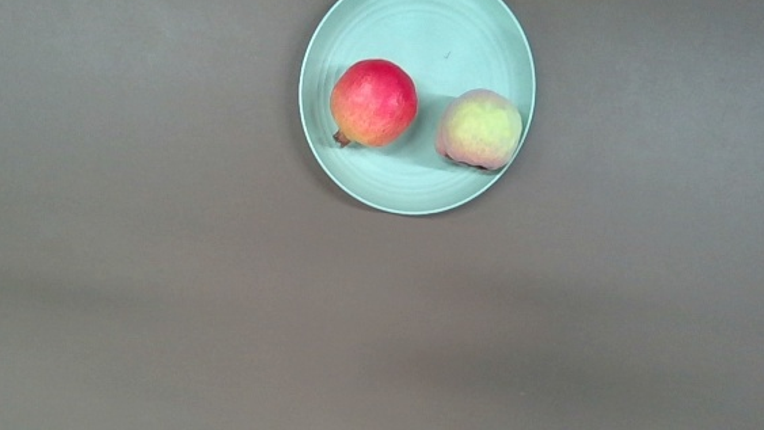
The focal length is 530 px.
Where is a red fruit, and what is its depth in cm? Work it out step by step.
Location: (373, 101)
Endpoints: (330, 103), (417, 103)
Span in pixels = 417 - 330 = 87 px
Physical span ≈ 7.8 cm
Depth = focal length × physical span / span in pixels = 530 × 7.8 / 87 = 47.5 cm
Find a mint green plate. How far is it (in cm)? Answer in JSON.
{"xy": [430, 19], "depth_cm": 49.8}
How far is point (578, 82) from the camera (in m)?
0.52
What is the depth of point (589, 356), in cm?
59.7
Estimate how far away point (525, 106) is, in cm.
50.7
